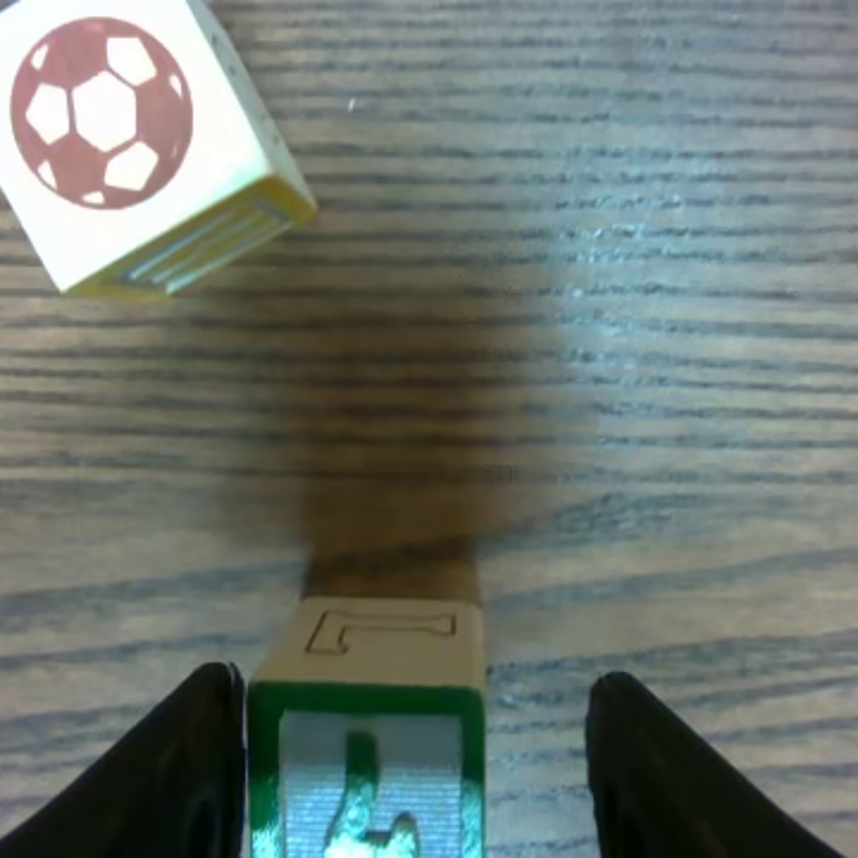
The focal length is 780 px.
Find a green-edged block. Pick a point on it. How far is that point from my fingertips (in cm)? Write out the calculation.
Where the fingertips would meet: pixel (432, 710), depth ≈ 9.5 cm
Green-edged block: pixel (363, 749), depth ≈ 8.5 cm
Forward = object depth - fingertip depth = 8.5 - 9.5 = -1.0 cm
Right of the fingertips ≈ -0.8 cm
Down from the fingertips ≈ 0.1 cm
Distance = √(forward² + right² + down²) = √((-1.0)² + (-0.8)² + 0.1²) = 1.3 cm
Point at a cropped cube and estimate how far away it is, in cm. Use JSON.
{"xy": [110, 106], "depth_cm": 8.7}
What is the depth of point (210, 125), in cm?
8.7
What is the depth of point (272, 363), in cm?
12.0
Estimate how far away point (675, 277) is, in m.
0.116
